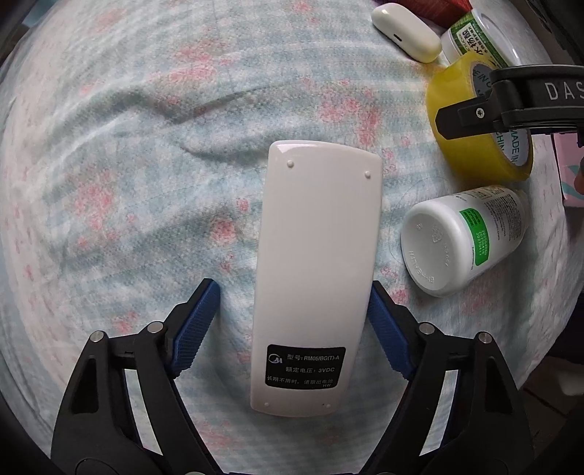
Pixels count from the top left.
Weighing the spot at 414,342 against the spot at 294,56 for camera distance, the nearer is the spot at 414,342.
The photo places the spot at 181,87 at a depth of 0.100 m.
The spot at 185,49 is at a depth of 0.098 m.
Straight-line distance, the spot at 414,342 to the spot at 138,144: 0.163 m.
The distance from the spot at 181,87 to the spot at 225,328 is 0.138 m.
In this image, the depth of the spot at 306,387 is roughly 0.097 m.
